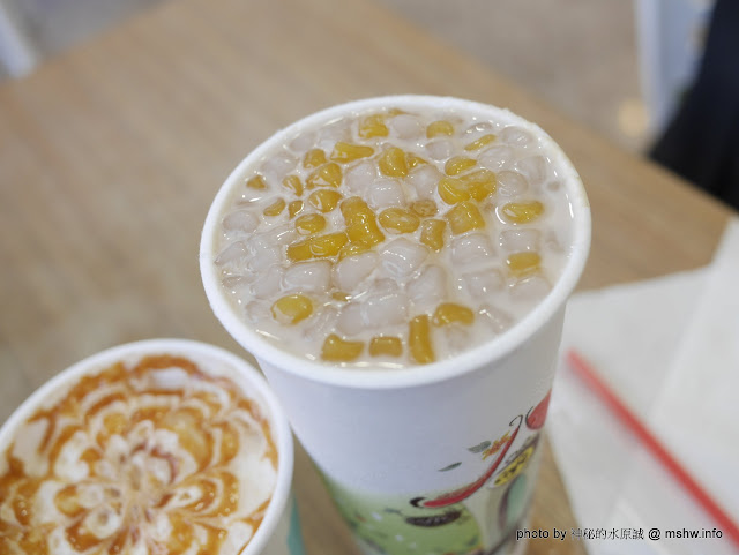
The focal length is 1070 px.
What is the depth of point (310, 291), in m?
0.28
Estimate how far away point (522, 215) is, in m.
0.28
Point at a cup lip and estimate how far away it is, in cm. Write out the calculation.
Location: (408, 372)
Edges: (207, 292), (588, 233)
Span in the image = √((588 - 207)² + (292 - 233)²) = 386 px
Real span ≈ 9.4 cm
Depth = focal length · real span / span in the image = 1070 · 9.4 / 386 = 26.1 cm
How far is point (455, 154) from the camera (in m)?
0.30
